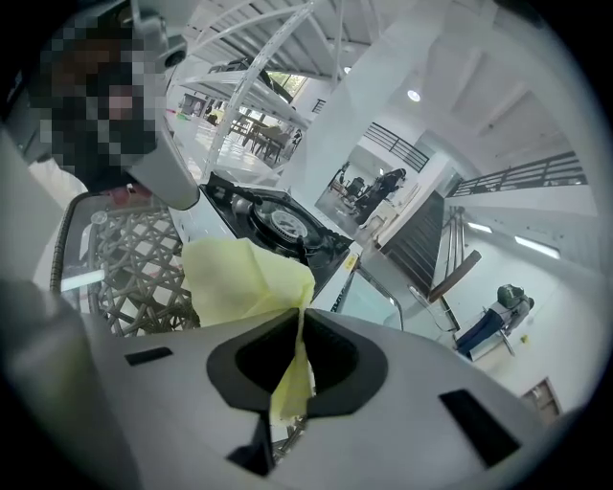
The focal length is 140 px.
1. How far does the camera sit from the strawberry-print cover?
strawberry-print cover not found
